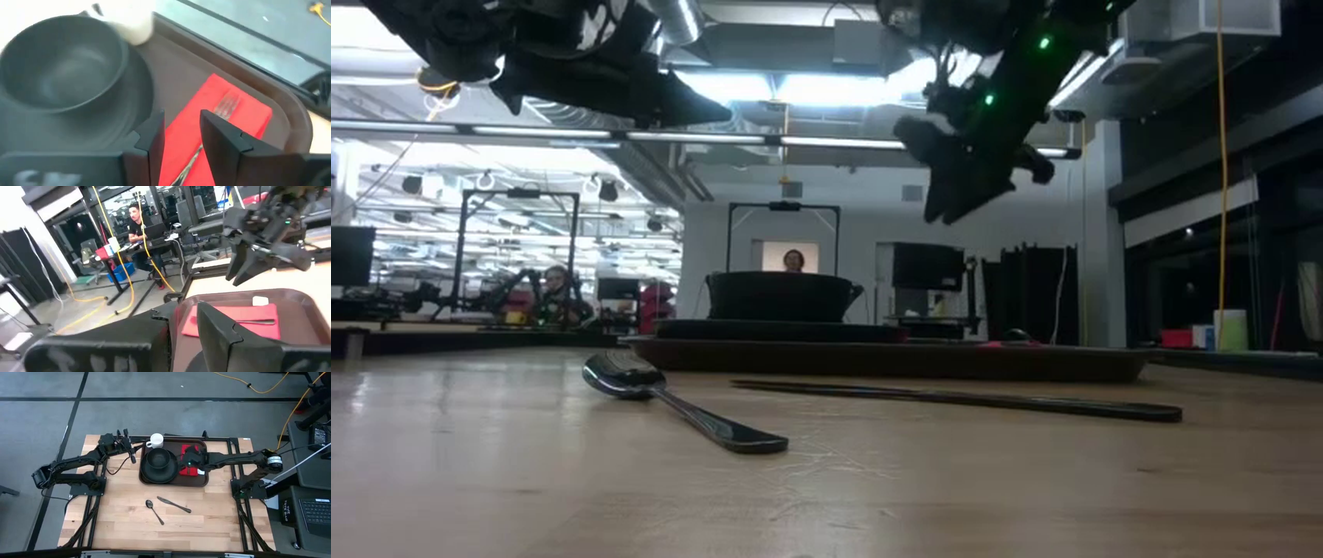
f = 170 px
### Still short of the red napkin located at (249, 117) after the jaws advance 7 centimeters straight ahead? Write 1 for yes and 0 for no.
1

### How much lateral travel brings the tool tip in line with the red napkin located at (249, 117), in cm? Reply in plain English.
To be in line with the red napkin located at (249, 117), the fingertips should slide 12.2 centimeters to the right.

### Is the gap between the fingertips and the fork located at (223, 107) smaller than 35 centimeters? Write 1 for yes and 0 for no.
1

